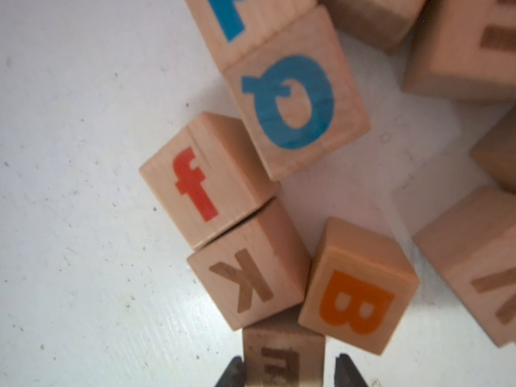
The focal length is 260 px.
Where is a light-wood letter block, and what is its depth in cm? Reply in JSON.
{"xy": [291, 83], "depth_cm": 6.7}
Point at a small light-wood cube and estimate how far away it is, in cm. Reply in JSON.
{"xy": [499, 247], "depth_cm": 7.0}
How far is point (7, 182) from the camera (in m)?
0.128
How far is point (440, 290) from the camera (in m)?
0.107
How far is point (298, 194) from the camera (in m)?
0.103
